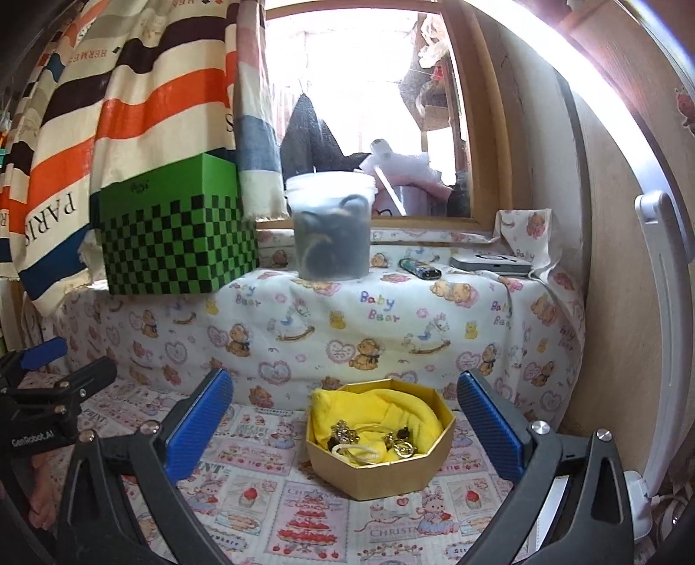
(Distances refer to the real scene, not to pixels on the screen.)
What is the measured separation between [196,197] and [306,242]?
0.115 meters

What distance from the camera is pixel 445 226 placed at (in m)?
0.371

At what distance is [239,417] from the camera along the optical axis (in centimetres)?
25.2

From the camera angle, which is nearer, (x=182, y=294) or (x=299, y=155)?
(x=182, y=294)

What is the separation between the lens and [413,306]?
234mm

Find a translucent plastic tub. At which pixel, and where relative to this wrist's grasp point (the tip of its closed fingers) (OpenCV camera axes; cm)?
(332, 226), offset (-1.4, -9.9, 11.5)

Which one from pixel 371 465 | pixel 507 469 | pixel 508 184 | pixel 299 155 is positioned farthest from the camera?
pixel 299 155

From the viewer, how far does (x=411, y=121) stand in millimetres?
645

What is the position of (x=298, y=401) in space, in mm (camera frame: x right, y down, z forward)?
(-52, 120, 274)

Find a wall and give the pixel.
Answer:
[608, 260]

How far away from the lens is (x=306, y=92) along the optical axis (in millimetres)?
607

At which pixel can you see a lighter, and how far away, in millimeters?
[426,270], 253 millimeters

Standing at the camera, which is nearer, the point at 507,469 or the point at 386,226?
the point at 507,469

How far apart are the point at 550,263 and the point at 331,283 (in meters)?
0.248

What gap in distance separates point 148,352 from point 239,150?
10.78 inches

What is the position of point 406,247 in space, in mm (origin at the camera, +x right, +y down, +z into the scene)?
(78, -59, 335)

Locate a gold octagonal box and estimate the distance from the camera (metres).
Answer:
(382, 467), 0.147 metres

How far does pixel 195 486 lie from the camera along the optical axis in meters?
0.151

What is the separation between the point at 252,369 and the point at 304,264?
12.5 cm

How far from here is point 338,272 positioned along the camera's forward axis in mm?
257

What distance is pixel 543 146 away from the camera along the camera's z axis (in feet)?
0.843
